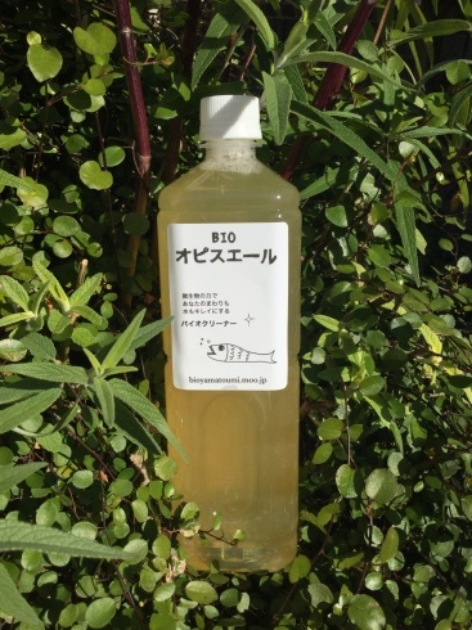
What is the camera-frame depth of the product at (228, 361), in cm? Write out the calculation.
Opposite edges: (228, 94), (228, 570)
Real size across the line of sight ≈ 26.8 cm
Size in the image = 570 - 94 = 476 px
Focal length ≈ 560 px
Depth = focal length × real size / size in the image = 560 × 26.8 / 476 = 31.5 cm
